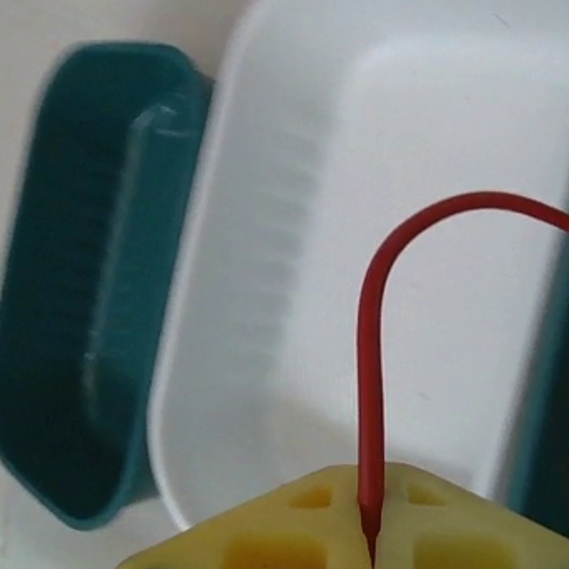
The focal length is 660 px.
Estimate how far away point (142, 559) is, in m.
0.066
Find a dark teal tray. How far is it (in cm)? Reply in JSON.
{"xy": [123, 107], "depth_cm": 40.4}
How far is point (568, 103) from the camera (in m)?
0.248
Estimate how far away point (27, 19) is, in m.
0.548
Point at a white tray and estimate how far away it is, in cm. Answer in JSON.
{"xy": [408, 74], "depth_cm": 29.6}
